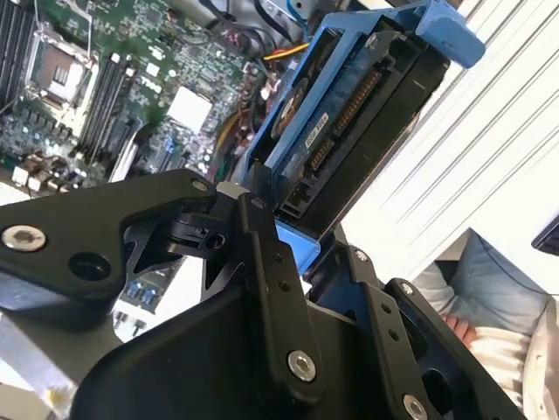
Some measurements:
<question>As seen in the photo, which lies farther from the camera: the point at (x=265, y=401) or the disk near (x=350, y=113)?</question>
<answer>The disk near (x=350, y=113)</answer>
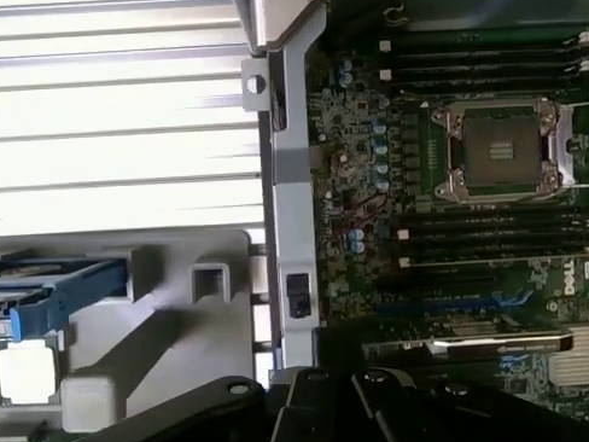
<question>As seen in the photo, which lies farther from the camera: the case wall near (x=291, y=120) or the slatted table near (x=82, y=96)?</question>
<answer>The slatted table</answer>
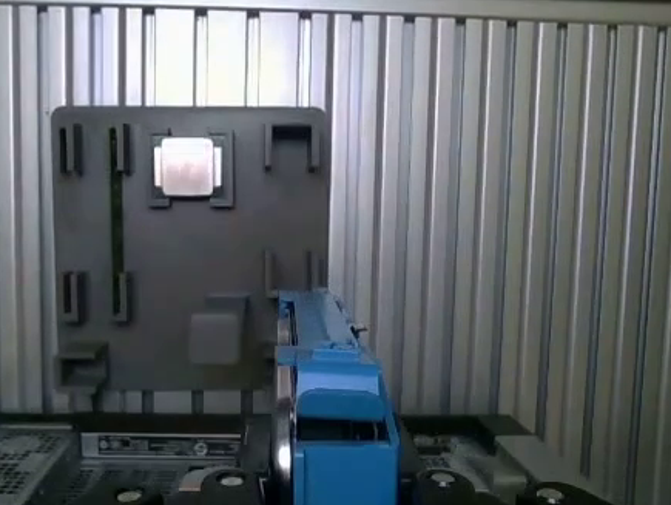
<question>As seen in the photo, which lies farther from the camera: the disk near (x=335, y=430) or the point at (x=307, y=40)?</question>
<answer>The point at (x=307, y=40)</answer>
